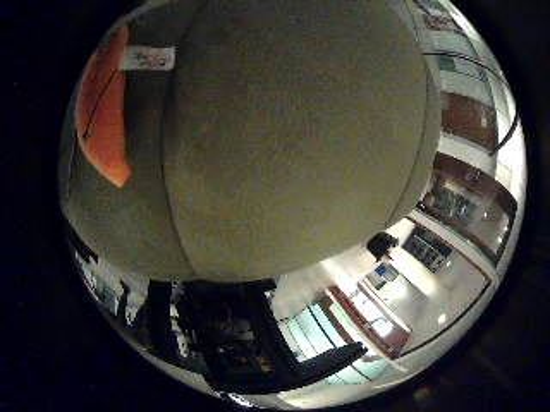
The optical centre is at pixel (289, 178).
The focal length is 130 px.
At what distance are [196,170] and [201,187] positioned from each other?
1.7 centimetres

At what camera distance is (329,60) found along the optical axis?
0.103m

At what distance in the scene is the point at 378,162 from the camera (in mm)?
201

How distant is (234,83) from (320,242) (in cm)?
25.8

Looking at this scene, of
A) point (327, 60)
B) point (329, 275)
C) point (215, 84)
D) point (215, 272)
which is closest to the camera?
point (215, 84)

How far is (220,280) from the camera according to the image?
0.518ft

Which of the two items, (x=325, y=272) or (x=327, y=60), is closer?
(x=327, y=60)

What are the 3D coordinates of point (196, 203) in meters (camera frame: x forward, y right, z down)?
(0.104, -0.090, 0.027)

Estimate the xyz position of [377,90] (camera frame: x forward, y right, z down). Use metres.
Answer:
(0.142, 0.125, -0.124)

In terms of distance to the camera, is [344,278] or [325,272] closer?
[325,272]

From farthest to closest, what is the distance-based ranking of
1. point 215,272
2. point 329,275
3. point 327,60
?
1. point 329,275
2. point 215,272
3. point 327,60

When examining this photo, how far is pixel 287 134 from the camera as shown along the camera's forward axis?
0.118 meters

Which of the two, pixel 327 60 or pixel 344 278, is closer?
pixel 327 60

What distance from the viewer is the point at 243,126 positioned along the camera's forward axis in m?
0.099

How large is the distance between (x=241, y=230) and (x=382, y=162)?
25.3cm

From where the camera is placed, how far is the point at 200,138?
0.287 ft

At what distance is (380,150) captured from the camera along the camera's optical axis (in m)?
0.191

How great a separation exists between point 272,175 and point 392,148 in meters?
0.240

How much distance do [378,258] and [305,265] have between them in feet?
6.482

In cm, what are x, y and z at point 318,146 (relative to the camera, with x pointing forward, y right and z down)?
(13.6, 3.0, -3.1)

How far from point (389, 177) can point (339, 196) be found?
16.1 cm

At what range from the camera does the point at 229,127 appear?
95 mm

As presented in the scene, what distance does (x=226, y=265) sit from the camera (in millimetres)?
148
